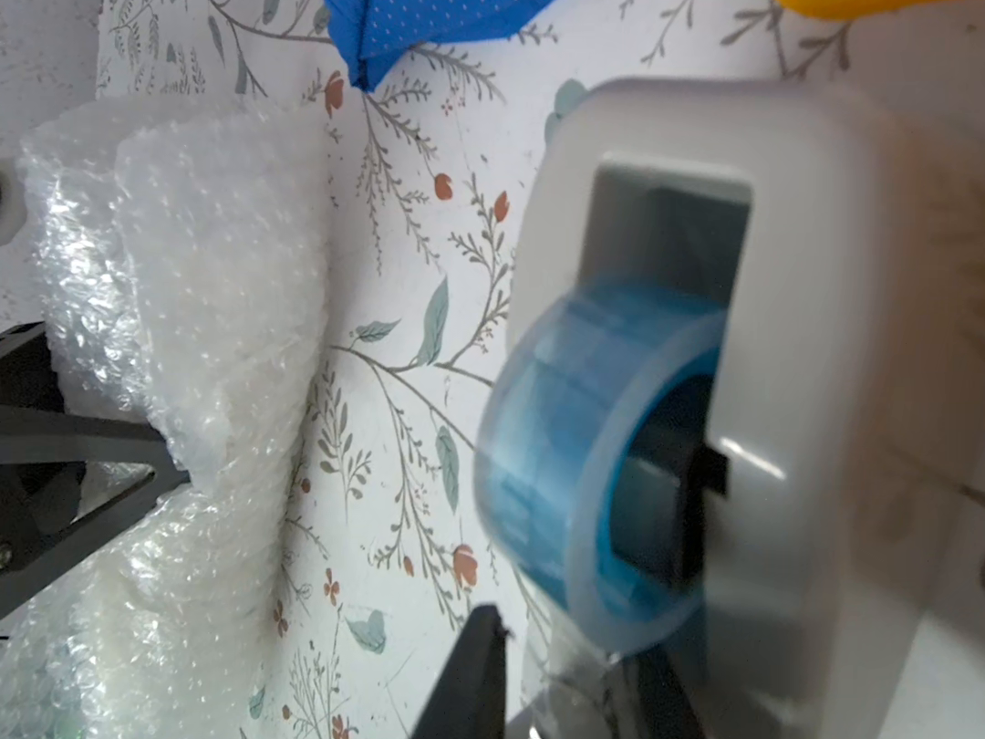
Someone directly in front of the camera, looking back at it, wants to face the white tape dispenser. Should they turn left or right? left
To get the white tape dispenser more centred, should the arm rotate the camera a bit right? yes
